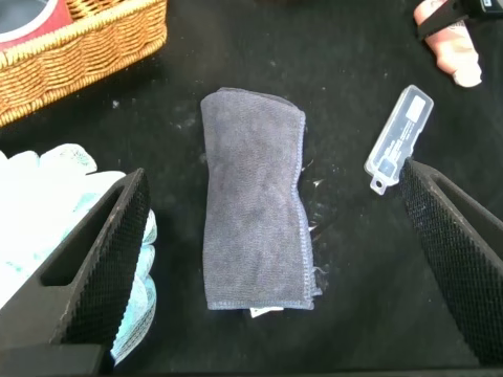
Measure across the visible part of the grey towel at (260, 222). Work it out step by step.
Actual size: about 17.2 cm
Endpoints: (259, 94), (262, 306)
Size in the image = sqrt((262 - 259)^2 + (306 - 94)^2) = 212 px
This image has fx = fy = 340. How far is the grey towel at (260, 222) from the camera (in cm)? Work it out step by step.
Depth = focal length * actual size / size in the image = 340 * 17.2 / 212 = 27.6 cm
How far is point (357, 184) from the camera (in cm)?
33.3
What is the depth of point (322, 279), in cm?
29.3
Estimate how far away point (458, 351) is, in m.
0.31
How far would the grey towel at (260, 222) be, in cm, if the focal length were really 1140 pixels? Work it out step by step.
Depth = focal length * actual size / size in the image = 1140 * 17.2 / 212 = 92.5 cm
